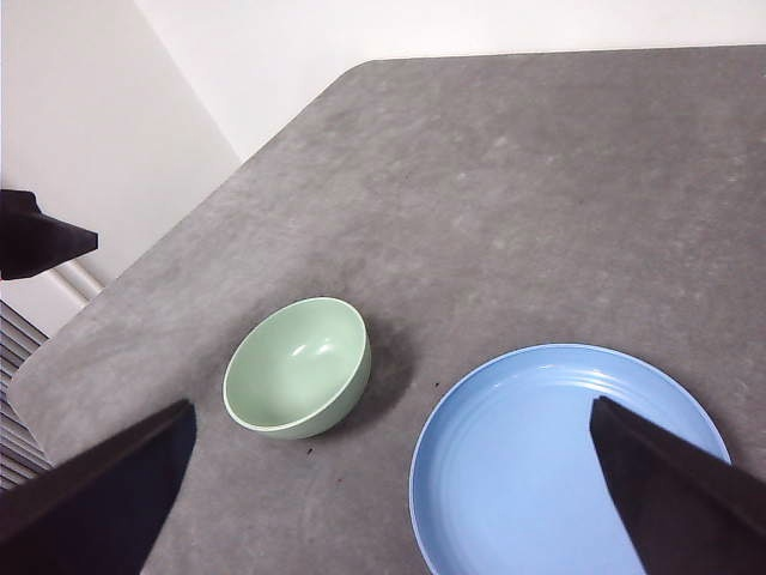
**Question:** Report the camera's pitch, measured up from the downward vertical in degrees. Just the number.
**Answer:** 49

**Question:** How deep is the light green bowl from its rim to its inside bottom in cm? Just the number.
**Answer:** 5.1

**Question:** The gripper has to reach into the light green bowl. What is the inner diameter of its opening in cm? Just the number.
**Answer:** 13.5

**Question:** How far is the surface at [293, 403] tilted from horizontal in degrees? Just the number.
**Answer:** 0

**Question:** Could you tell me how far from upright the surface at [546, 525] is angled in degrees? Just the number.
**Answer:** 88

